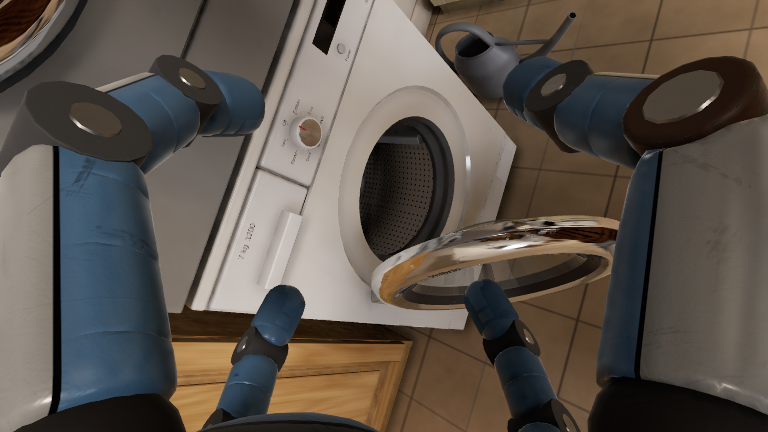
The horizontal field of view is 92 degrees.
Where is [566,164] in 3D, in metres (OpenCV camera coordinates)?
(0.534, -0.151, 1.092)

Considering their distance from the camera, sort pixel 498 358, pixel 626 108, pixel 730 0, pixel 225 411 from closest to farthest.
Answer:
pixel 626 108, pixel 225 411, pixel 498 358, pixel 730 0

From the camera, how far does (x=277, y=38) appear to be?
514 millimetres

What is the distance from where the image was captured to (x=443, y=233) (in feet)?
3.18

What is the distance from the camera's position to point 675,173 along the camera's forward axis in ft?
0.21

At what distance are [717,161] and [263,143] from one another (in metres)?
0.54

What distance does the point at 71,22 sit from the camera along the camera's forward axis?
36.0cm

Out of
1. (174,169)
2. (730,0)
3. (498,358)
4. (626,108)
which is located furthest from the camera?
(730,0)

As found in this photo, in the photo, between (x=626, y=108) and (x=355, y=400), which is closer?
(x=626, y=108)

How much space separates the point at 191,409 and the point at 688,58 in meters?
1.41

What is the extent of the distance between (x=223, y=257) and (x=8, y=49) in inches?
12.16

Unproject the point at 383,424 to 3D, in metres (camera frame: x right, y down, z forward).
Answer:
(-0.002, 0.674, 1.207)

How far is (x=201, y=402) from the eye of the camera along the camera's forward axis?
0.71 metres

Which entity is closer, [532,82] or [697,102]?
[697,102]

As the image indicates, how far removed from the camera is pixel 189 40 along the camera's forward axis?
443 millimetres

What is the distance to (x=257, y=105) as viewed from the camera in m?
0.13

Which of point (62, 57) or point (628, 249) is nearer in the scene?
point (628, 249)

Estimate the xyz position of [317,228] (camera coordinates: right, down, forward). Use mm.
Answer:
(-115, 22, 647)

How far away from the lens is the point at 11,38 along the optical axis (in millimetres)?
300

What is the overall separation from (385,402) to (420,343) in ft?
0.69

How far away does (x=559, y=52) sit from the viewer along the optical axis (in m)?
1.20

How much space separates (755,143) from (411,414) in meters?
1.29

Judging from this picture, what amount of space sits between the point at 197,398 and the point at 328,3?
731mm
